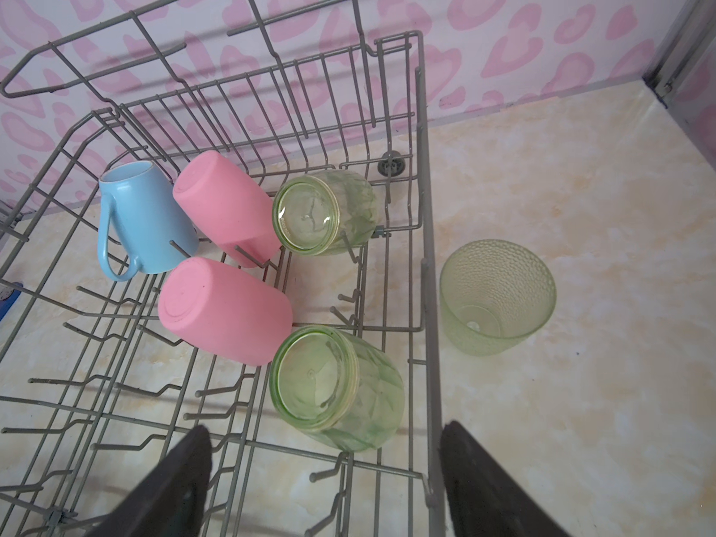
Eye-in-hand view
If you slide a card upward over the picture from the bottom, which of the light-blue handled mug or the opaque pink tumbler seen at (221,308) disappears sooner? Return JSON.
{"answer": "the opaque pink tumbler"}
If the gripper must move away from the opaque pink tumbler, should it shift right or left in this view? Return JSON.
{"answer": "right"}
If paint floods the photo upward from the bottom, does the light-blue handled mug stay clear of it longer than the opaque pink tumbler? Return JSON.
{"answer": "yes"}
